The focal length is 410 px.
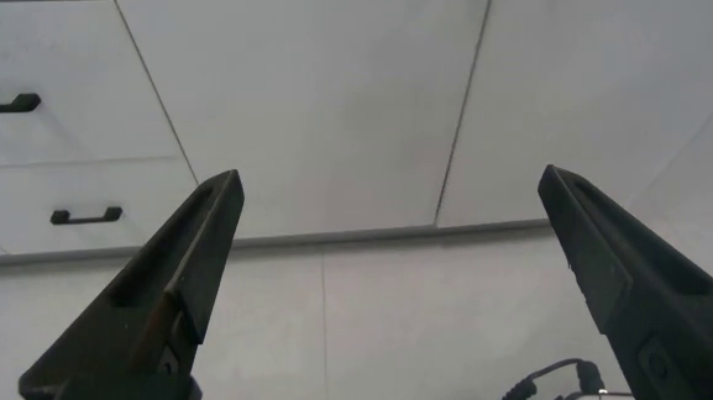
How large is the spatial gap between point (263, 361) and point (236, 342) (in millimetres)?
61

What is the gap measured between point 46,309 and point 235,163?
505 millimetres

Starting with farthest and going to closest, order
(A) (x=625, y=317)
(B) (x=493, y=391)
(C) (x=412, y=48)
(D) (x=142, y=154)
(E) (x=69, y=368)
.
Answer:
(B) (x=493, y=391) → (D) (x=142, y=154) → (C) (x=412, y=48) → (A) (x=625, y=317) → (E) (x=69, y=368)

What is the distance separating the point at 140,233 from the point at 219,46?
1.332ft

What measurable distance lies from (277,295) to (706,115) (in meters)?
0.766

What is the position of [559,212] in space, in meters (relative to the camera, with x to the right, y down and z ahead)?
(0.059, 0.004, 0.116)

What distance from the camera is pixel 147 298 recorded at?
83mm

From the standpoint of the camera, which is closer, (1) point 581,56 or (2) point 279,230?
(1) point 581,56

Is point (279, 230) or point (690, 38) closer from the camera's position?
point (690, 38)

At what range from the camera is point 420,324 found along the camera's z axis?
736 mm

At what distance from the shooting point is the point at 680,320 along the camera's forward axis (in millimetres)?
72

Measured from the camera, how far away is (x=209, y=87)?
484mm

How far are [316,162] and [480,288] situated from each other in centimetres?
41.5

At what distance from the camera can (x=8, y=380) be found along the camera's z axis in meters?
0.678

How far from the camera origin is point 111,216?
63.2 cm

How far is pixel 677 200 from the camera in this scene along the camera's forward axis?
0.934 m

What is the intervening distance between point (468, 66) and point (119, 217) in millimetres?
585

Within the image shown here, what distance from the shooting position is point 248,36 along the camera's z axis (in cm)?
44.1

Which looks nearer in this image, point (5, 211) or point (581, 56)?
point (581, 56)

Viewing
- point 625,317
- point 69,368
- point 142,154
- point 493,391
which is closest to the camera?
point 69,368

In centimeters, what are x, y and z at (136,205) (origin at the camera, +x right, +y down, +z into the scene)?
(-34.7, 0.9, 63.9)

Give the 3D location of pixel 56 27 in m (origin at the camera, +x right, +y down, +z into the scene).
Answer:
(-0.306, -0.176, 0.411)

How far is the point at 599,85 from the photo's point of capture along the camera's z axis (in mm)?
532
